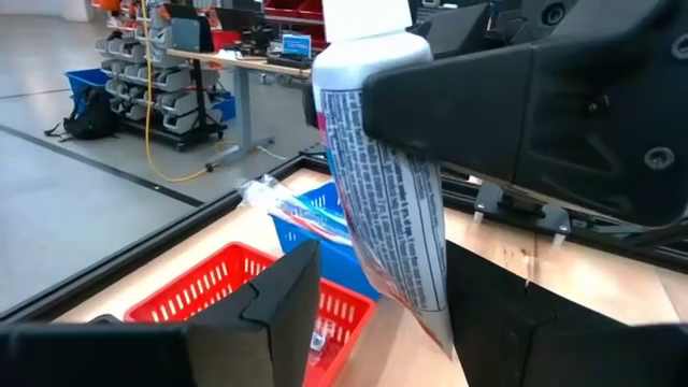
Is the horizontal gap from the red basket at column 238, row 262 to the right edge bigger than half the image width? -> Yes.
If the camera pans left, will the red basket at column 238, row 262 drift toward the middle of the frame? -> Yes.
